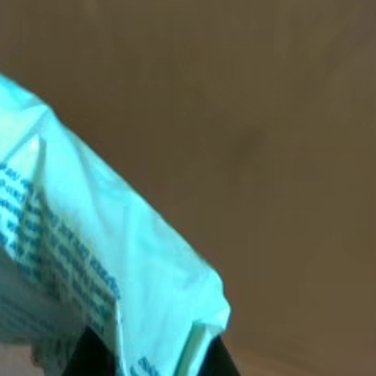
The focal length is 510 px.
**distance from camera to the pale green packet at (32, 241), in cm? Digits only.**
8.7

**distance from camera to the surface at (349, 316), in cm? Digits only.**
37.6

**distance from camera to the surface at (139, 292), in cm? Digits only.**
7.6

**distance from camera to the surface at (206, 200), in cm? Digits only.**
31.1

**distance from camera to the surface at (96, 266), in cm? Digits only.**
7.9

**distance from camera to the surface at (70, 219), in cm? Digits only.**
8.2

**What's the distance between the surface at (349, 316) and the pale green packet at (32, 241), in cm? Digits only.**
33.3

